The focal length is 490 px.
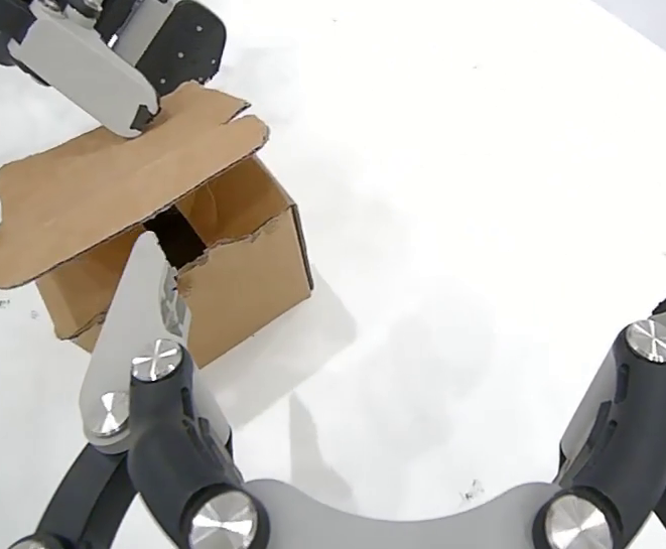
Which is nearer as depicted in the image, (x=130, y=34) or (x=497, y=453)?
(x=497, y=453)

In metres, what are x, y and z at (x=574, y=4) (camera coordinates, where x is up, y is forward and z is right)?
(0.213, 0.337, 0.184)

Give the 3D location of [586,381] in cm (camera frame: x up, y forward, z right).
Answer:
(-5.4, 22.5, 11.7)

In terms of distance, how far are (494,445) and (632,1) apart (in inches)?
66.05

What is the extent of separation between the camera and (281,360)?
24.4 cm

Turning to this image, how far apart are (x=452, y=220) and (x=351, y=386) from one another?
0.103 m

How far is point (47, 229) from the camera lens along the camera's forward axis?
0.154 m

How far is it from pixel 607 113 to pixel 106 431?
0.321 m

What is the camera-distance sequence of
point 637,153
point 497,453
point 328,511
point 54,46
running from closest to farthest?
point 328,511 → point 54,46 → point 497,453 → point 637,153

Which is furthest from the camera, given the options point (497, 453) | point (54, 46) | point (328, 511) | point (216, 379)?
point (216, 379)

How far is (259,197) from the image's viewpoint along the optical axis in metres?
0.199

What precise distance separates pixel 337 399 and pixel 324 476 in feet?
0.102

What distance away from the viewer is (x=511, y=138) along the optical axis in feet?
0.943

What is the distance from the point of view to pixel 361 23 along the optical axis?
338 mm

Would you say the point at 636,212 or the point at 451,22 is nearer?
the point at 636,212

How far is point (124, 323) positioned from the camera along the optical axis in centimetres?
10.3

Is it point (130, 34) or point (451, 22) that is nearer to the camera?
point (130, 34)

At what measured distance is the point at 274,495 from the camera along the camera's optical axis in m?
0.070

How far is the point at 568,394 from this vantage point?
0.736 feet

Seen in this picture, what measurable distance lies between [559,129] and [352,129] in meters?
0.134

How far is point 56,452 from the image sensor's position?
0.235m

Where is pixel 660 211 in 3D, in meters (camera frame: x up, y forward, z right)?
(0.033, 0.258, 0.188)

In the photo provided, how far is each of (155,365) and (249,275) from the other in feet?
0.406
